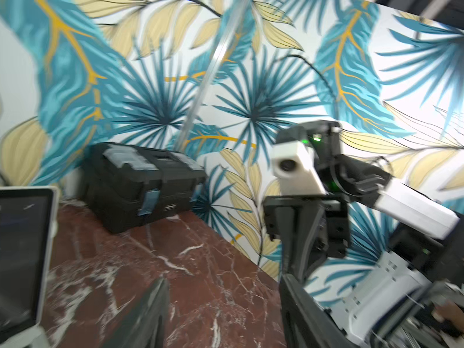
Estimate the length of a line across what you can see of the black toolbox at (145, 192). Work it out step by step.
True size ~ 37.6 cm
Edges: (84, 184), (196, 199)
Apparent size = sqrt((196 - 84)**2 + (199 - 184)**2) = 113 px
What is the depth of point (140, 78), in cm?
61.0
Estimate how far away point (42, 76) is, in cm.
41.0
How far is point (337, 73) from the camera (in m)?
0.696
